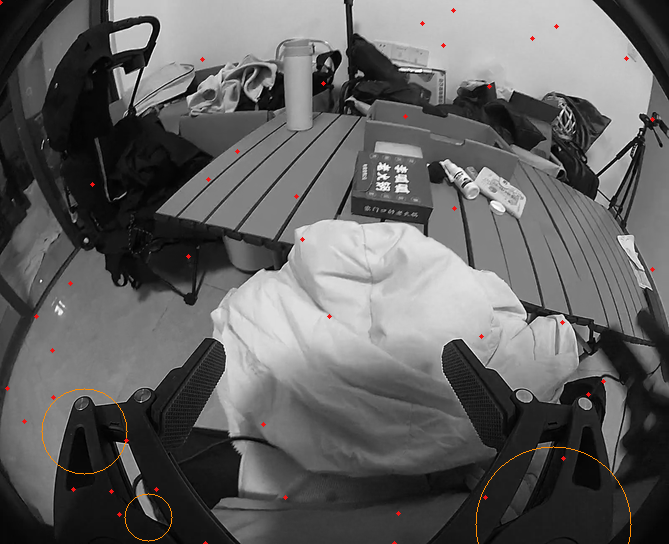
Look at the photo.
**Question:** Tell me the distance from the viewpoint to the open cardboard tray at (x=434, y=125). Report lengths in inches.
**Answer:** 20.8 inches

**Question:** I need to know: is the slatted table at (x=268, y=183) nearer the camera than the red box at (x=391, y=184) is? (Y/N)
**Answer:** N

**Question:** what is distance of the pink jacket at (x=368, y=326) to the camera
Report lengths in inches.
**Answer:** 6.8 inches

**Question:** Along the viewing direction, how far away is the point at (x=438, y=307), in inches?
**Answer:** 6.3 inches

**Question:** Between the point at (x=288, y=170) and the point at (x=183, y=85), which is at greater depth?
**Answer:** the point at (x=183, y=85)

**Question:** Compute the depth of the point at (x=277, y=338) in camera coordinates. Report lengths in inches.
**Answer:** 7.3 inches

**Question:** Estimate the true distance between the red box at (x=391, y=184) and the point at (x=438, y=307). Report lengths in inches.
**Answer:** 8.4 inches

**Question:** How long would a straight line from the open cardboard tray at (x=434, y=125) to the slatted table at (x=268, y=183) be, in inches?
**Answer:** 17.2 inches

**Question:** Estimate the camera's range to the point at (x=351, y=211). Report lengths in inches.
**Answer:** 13.3 inches

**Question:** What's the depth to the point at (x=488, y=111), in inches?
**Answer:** 21.2 inches

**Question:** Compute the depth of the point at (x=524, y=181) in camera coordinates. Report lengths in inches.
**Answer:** 18.0 inches

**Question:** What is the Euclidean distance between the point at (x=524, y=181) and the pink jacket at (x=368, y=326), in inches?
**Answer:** 22.3 inches

